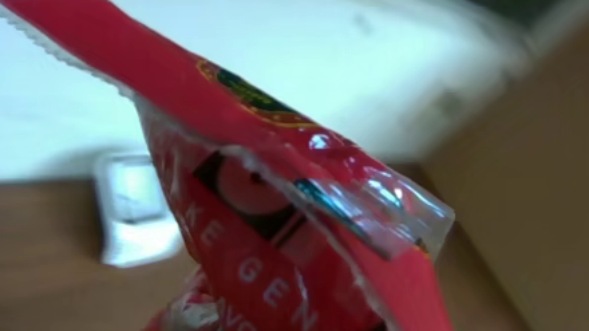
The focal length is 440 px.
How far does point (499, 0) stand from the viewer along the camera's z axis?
77.2 cm

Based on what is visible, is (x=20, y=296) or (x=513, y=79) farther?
(x=513, y=79)

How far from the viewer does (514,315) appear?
3.284 ft

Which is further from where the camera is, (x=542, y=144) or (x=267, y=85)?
(x=542, y=144)

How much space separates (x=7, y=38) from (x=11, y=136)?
0.143 meters

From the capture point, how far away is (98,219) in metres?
0.573

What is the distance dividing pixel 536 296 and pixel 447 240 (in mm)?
223

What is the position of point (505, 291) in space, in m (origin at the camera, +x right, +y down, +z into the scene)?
(0.499, 0.298, 1.035)

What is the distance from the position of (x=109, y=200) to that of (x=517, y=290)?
3.020 ft

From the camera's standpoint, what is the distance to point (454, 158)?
3.614 feet

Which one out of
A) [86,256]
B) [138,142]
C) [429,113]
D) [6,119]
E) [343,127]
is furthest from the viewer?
[429,113]

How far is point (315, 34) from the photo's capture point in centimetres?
56.8

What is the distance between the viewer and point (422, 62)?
2.457 ft

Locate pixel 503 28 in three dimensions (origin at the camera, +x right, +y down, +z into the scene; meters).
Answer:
(0.392, -0.256, 0.815)

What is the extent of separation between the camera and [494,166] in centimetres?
102.4

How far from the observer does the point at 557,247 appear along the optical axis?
940 millimetres

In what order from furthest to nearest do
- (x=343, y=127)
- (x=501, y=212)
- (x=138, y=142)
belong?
(x=501, y=212) > (x=343, y=127) > (x=138, y=142)

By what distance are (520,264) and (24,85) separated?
3.366 feet

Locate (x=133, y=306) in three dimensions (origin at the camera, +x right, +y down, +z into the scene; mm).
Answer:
(-199, 173, 531)

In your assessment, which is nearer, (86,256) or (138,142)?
(86,256)

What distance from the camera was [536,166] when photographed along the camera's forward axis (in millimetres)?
955

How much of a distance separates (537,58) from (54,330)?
39.40 inches

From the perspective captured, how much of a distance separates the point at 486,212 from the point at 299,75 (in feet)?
2.195
